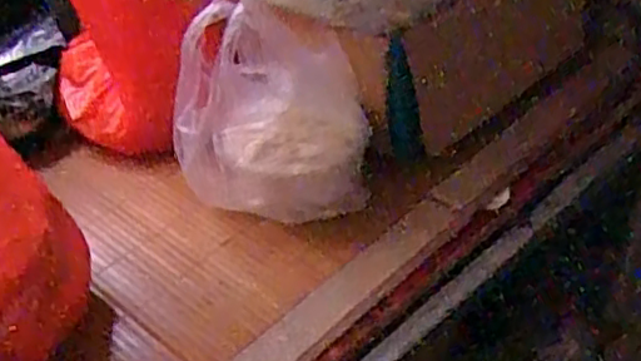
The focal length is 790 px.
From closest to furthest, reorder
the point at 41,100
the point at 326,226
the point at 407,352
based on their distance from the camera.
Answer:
the point at 407,352 → the point at 326,226 → the point at 41,100

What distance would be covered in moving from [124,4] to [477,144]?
0.44 meters

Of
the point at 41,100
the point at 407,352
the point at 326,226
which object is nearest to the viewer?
the point at 407,352

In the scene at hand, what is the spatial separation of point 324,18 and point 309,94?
0.245ft

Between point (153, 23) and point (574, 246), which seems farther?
point (153, 23)

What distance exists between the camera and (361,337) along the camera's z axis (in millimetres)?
698

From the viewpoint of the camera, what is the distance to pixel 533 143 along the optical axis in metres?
0.82

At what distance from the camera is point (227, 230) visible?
79.6cm

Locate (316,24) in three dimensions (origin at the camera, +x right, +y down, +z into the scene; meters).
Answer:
(-0.005, -0.144, 0.740)

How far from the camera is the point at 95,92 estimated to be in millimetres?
905

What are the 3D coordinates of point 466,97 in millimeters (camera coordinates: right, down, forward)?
(142, -81, 785)

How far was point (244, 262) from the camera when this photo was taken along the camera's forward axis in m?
0.77

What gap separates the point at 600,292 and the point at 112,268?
1.693ft

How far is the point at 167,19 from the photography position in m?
0.95

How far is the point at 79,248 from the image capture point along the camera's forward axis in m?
0.71

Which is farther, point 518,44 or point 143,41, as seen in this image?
point 143,41

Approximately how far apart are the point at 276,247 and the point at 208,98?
0.16 meters

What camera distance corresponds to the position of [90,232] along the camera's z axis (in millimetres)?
826

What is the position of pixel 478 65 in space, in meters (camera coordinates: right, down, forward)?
(0.151, -0.109, 0.774)

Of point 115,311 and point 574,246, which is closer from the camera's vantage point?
point 115,311

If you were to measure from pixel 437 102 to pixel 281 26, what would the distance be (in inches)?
6.83

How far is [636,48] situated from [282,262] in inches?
16.18

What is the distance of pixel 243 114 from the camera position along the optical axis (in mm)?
761
